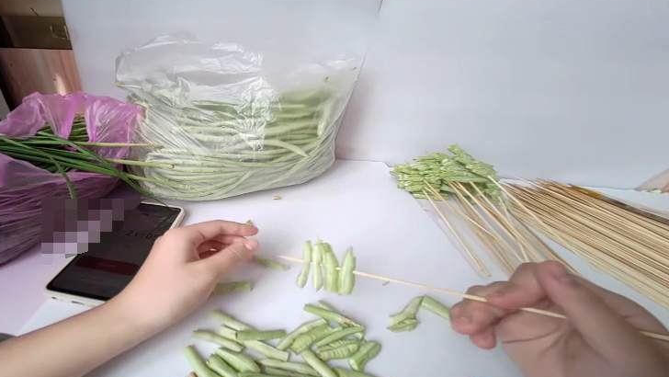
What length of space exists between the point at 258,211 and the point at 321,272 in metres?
0.18

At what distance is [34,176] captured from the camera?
16.5cm

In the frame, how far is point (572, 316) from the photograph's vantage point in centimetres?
21.7

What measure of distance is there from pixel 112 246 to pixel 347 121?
45.4cm

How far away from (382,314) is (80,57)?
65.7 cm

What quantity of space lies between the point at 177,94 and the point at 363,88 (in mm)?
306

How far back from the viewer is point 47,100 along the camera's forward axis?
0.848 ft

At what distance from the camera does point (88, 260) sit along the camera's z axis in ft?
0.76

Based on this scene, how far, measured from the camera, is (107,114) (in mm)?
256

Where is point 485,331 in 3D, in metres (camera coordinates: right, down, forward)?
(0.077, 0.107, 0.225)

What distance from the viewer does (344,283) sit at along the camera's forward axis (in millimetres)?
235

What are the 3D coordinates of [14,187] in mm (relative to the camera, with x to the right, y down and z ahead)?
(-245, 5, 157)

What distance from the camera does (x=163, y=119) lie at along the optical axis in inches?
11.79

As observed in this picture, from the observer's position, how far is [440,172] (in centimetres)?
48.2

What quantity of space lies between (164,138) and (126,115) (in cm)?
5.8

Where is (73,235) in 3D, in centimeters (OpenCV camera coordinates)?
(-28.2, 7.8, 25.3)

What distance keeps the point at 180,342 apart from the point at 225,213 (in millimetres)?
191

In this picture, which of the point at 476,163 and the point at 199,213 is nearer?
the point at 199,213

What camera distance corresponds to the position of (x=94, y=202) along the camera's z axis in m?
0.28
